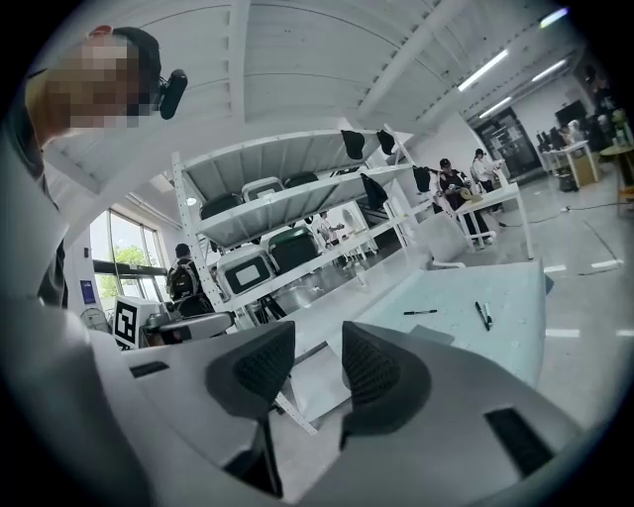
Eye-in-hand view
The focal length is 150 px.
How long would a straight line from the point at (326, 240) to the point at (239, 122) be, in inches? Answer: Estimated: 142.8 inches.
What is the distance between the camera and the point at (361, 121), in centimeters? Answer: It's about 211.6 centimeters away.
